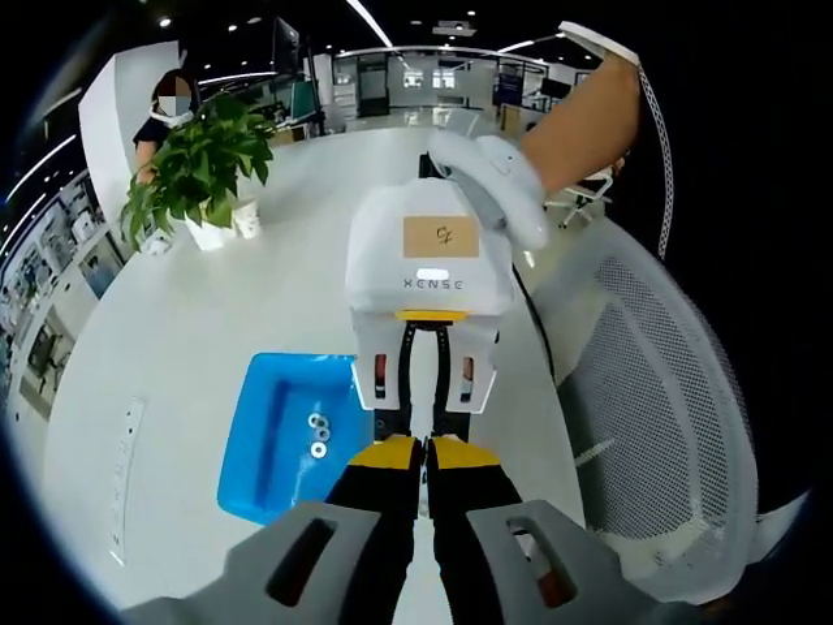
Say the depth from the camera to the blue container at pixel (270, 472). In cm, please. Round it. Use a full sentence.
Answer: The depth of the blue container at pixel (270, 472) is 21 cm.
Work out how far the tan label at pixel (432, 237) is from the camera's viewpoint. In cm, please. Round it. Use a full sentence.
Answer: The distance from the camera to the tan label at pixel (432, 237) is 9 cm.
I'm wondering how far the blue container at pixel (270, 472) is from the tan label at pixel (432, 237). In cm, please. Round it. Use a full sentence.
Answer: Measured point to point, the tan label at pixel (432, 237) and the blue container at pixel (270, 472) are 27 cm apart.
